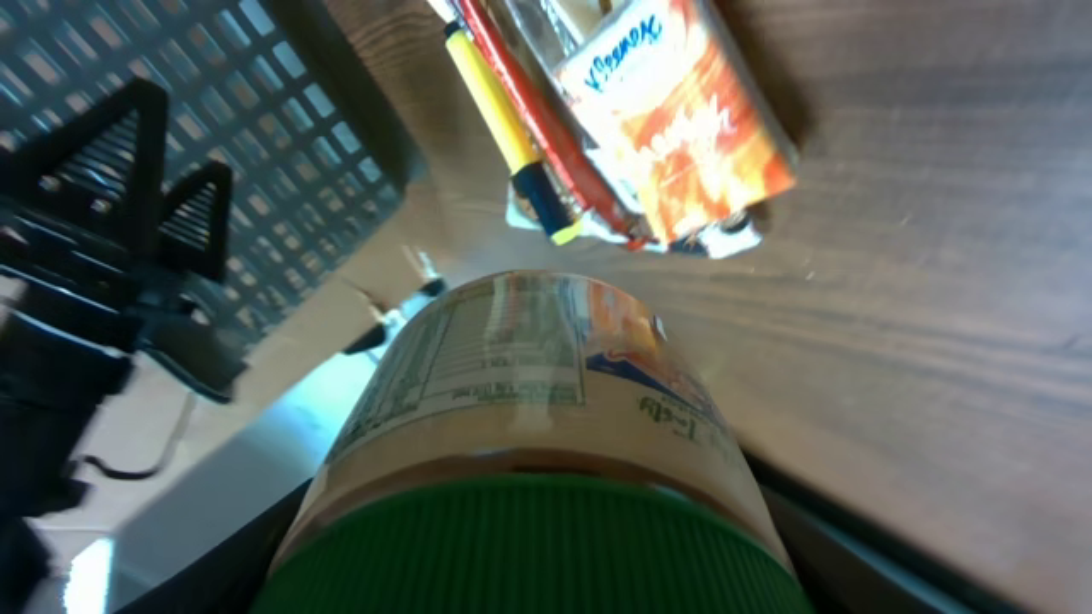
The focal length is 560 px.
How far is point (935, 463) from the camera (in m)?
0.251
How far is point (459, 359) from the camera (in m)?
0.079
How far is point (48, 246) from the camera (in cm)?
24.3
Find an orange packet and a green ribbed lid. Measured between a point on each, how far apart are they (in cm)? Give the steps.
Orange packet: at (666, 101), depth ≈ 17.2 cm
Green ribbed lid: at (499, 543), depth ≈ 5.2 cm
Gap in the image plane ≈ 9.6 cm
Depth gap = 17.2 - 5.2 = 12.0 cm
Straight-line distance = √(gap in the image plane² + depth gap²) = √(9.6² + 12.0²) = 15.4 cm
